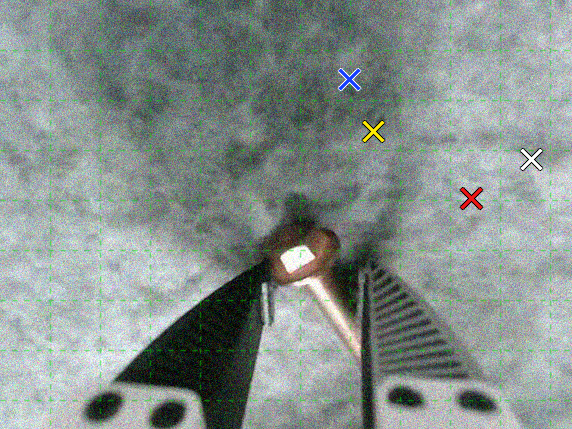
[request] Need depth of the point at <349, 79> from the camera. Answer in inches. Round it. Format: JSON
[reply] {"estimate_in": 4}
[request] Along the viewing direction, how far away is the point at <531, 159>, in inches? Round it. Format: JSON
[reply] {"estimate_in": 4}
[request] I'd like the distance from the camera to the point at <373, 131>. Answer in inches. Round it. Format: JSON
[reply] {"estimate_in": 4}
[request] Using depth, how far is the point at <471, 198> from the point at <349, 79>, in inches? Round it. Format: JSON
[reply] {"estimate_in": 2}
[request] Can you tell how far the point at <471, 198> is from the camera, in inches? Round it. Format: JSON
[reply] {"estimate_in": 4}
